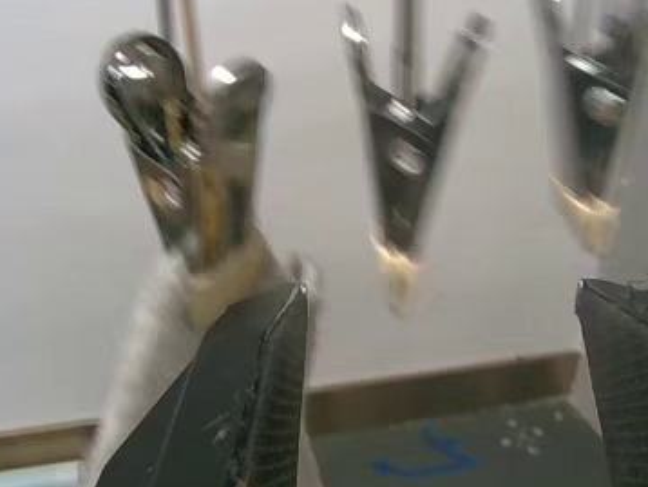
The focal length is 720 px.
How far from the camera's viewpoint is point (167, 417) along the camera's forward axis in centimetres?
7.2

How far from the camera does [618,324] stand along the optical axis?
87 mm

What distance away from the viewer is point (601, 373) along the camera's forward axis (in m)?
0.094

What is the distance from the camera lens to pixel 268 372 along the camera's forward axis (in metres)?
0.076

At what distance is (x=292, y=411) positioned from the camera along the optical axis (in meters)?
0.084

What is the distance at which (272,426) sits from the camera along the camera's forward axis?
74mm

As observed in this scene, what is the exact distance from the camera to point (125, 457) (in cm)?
7.0
